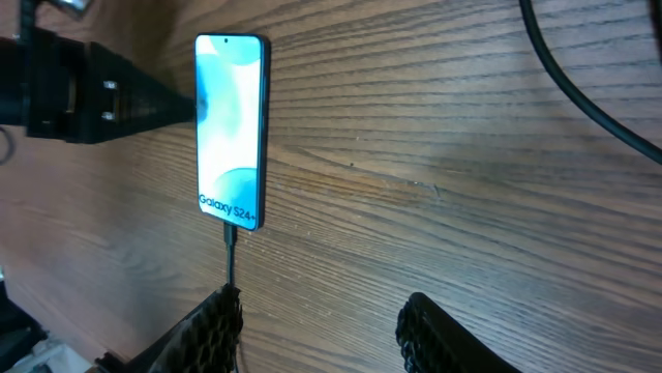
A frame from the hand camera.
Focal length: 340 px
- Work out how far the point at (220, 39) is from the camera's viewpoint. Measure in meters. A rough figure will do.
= 0.26
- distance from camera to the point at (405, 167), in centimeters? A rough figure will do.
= 22
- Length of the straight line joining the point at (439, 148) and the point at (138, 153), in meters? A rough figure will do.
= 0.32
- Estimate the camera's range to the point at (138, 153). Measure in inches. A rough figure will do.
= 14
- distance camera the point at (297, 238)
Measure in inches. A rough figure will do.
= 11
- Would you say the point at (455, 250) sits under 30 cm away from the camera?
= Yes
